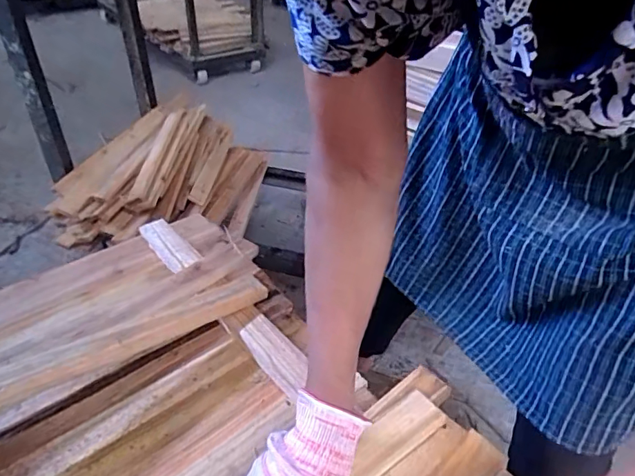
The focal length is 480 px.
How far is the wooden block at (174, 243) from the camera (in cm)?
77.0
